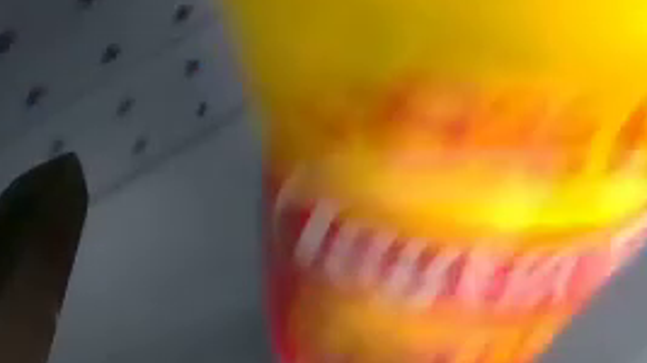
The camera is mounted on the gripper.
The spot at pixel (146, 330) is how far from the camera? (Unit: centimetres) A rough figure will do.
26 cm or so.

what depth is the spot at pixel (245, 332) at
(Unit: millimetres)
Around 262 mm.

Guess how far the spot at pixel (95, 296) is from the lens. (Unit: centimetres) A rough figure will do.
Roughly 27 cm from the viewpoint.

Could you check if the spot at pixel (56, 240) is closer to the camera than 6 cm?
no

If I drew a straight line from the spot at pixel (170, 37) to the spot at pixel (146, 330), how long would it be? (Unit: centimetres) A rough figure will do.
Around 10 cm.

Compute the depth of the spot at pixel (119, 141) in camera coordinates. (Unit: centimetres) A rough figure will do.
Maybe 28 cm.

